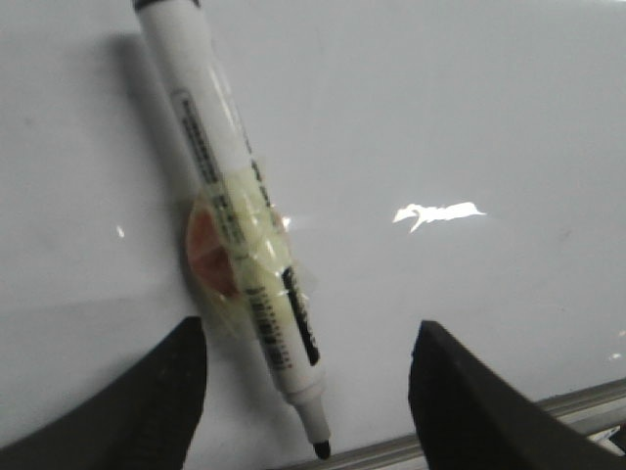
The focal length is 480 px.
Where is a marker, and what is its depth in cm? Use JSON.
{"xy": [174, 26], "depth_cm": 12.0}
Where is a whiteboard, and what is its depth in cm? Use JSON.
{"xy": [381, 107], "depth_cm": 15.9}
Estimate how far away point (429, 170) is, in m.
0.169
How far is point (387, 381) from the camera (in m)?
0.163
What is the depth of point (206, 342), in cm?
10.3
